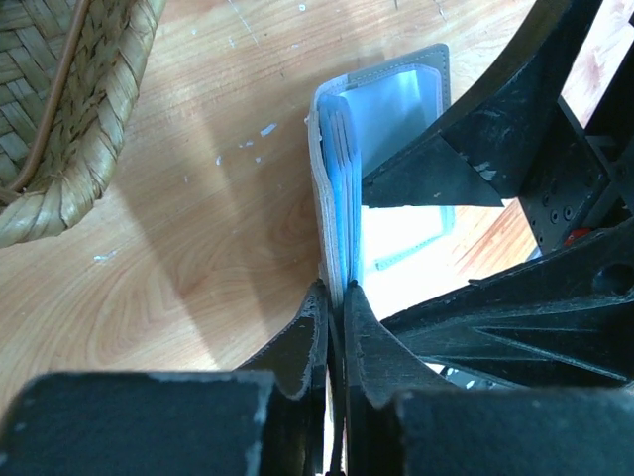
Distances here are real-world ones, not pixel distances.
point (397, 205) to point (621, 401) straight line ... 16.8cm.
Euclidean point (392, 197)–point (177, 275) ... 9.6cm.
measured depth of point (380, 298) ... 24.8cm.
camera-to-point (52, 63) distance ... 12.5cm.
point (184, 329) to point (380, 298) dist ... 11.9cm.
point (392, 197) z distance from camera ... 19.2cm.
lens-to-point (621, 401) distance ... 3.2cm.
